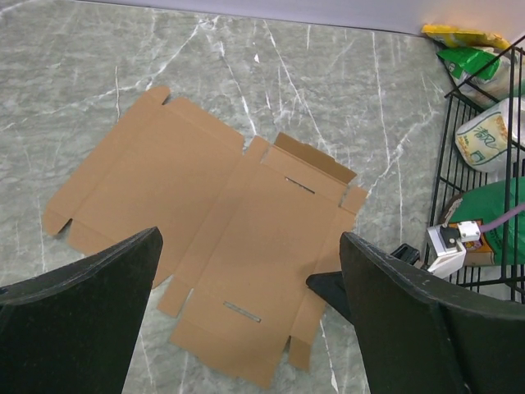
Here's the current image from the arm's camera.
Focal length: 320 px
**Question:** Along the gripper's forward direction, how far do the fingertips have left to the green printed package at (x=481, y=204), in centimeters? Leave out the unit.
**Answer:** 19.9

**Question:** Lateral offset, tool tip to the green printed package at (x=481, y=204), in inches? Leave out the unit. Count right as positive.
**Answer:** 12.2

